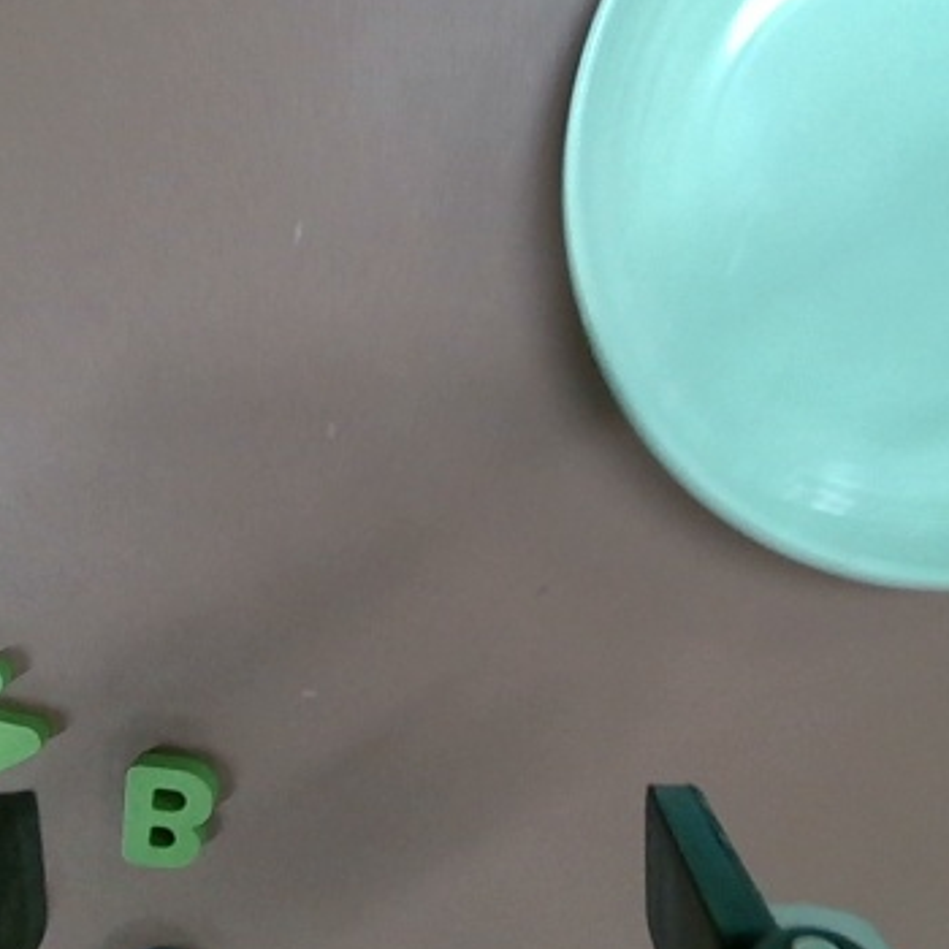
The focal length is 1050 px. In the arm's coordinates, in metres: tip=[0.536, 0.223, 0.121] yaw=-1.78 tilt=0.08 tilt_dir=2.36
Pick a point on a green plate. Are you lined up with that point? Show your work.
Green plate: pixel (923, 150)
Going straight down, the gripper lands at: (387, 562)
Offset right in the image ≈ 0.136 m
Offset up in the image ≈ 0.109 m
Image right, in the arm's axes = (cos(yaw), sin(yaw)) = (cos(-1.78), sin(-1.78)) = (-0.208, -0.978)
Image up, in the arm's axes = (-sin(yaw), cos(yaw)) = (0.978, -0.208)
Move = offset right × image right + offset up × image up = 0.136 × (-0.208, -0.978) + 0.109 × (0.978, -0.208) = (0.078, -0.156) m
Target = tip + move = (0.536, 0.223) + (0.078, -0.156) = (0.614, 0.067) m
Distance to move = √(0.078² + (-0.156)²) = 0.174 m
Lined up (within 0.02 m)? 0.174 ≥ 0.02, so no
